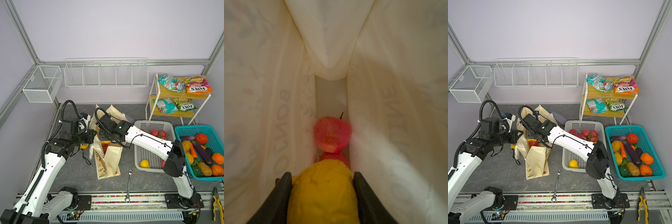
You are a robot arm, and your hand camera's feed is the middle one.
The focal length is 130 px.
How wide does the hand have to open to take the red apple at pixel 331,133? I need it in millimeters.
Somewhere near 57 mm.
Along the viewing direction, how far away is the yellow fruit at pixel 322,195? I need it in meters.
0.072 m.
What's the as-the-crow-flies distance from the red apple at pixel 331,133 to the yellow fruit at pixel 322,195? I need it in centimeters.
About 11.7 cm, straight-line.
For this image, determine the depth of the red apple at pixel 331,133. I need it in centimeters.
About 18.8 cm.
